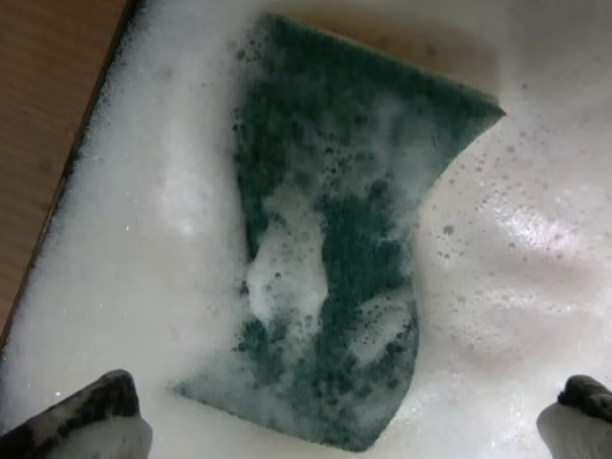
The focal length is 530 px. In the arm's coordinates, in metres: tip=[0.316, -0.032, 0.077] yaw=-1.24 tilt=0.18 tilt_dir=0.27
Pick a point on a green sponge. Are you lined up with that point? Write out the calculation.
Green sponge: pixel (330, 232)
Going straight down, the gripper lands at: (343, 278)
Error right in the image: about -0.003 m
Error up in the image: about 0.013 m
Image right, in the arm's axes = (cos(yaw), sin(yaw)) = (cos(-1.24), sin(-1.24)) = (0.325, -0.946)
Image up, in the arm's axes = (-sin(yaw), cos(yaw)) = (0.946, 0.325)
Move = error right * image right + error up * image up = -0.003 * (0.325, -0.946) + 0.013 * (0.946, 0.325) = (0.011, 0.007) m
Goal = tip + move = (0.316, -0.032) + (0.011, 0.007) = (0.327, -0.025) m
Length of the move = sqrt(0.011^2 + 0.007^2) = 0.013 m
Lined up (within 0.02 m)? 0.013 < 0.02, so yes
